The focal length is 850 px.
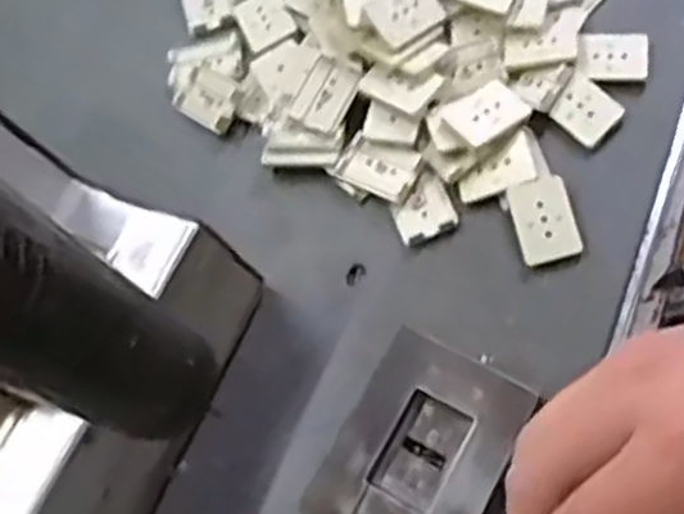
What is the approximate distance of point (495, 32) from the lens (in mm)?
411

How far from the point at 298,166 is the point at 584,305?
0.499 feet

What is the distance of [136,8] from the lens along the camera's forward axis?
48.8 cm

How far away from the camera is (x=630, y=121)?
38.9 centimetres

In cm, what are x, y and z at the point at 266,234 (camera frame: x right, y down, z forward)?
(-3.4, -1.2, 42.1)

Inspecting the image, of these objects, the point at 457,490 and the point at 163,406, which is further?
the point at 457,490

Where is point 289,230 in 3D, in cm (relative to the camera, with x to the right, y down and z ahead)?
(-2.3, -1.4, 41.8)

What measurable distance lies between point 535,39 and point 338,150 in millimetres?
112

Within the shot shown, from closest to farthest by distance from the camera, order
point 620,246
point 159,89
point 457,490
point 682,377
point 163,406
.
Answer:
point 682,377 → point 163,406 → point 457,490 → point 620,246 → point 159,89

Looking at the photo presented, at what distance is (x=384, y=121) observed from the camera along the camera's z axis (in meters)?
0.409

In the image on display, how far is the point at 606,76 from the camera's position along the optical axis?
39.4cm

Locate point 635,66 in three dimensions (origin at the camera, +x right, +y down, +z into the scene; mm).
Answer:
(144, -93, 392)

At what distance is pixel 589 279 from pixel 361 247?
10.8 cm

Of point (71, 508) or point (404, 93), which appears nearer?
point (71, 508)

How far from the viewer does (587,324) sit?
1.194ft

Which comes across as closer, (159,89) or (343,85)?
(343,85)

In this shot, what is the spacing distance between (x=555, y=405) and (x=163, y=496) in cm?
19.7

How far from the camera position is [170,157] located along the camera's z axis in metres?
0.439

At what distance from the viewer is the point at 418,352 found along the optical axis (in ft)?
1.167

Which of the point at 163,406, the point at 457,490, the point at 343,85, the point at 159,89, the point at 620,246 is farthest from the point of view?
the point at 159,89

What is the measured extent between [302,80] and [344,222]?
0.252 ft

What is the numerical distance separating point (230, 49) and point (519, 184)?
176 millimetres

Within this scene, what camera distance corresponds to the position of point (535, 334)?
1.214ft
